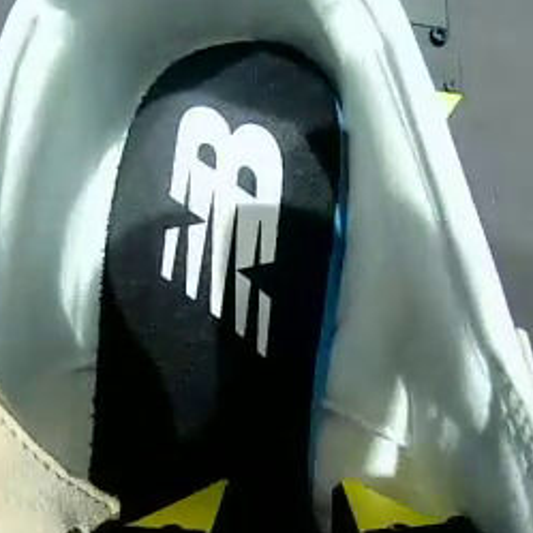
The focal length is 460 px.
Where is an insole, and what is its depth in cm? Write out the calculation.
Pixel: (221, 238)
Edge pixels: (99, 356), (319, 364)
Apparent span = √((319 − 99)² + (364 − 356)²) = 220 px
Real span ≈ 5.6 cm
Distance from the camera = focal length × real span / apparent span = 460 × 5.6 / 220 = 11.7 cm
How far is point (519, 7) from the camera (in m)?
0.149
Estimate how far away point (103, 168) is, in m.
0.103
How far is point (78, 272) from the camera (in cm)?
10.2
